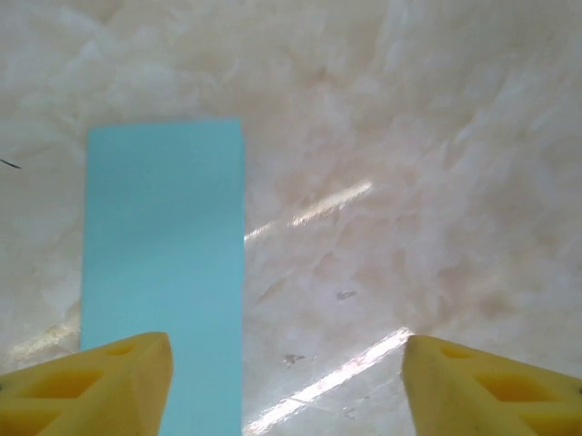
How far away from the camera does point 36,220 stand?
206 millimetres

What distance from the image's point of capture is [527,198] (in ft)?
0.907

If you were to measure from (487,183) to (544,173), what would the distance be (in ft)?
0.177

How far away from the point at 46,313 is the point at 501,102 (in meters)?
0.348

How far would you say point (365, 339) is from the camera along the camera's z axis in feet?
0.796

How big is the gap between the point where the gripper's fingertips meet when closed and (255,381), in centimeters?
15.1

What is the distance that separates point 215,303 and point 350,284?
0.091 metres

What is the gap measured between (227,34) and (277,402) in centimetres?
24.4

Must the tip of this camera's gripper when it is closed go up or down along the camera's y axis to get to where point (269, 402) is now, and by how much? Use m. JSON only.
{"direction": "down", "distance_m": 0.082}

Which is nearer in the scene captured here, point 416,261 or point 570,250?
point 416,261

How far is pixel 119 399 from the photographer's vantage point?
0.220ft

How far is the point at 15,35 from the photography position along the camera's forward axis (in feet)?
0.688

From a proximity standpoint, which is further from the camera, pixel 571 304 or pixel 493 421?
pixel 571 304

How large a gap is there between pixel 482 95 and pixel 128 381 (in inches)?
11.91

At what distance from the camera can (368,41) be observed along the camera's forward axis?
25.7cm

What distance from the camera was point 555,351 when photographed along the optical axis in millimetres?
273

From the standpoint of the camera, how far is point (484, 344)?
10.28 inches

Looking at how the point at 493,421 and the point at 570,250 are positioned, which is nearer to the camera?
the point at 493,421

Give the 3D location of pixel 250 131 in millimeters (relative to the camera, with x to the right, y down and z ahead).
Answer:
(-23, -59, 235)

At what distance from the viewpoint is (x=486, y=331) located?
262 millimetres

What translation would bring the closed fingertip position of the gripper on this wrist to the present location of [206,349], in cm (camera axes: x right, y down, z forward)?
(-4.9, 4.5, 12.8)

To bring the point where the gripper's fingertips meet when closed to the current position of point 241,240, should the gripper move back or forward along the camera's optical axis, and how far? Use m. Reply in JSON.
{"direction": "forward", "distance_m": 0.136}

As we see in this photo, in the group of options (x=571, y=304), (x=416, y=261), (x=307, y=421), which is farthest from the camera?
(x=571, y=304)

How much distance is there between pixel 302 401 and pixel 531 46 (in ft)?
1.065

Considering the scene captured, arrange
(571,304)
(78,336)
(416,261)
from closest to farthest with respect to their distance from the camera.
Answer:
1. (78,336)
2. (416,261)
3. (571,304)

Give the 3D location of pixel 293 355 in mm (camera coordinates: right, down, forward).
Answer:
(5, 88, 232)

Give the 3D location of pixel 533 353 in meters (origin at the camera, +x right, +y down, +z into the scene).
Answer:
(0.189, 0.101, 0.269)
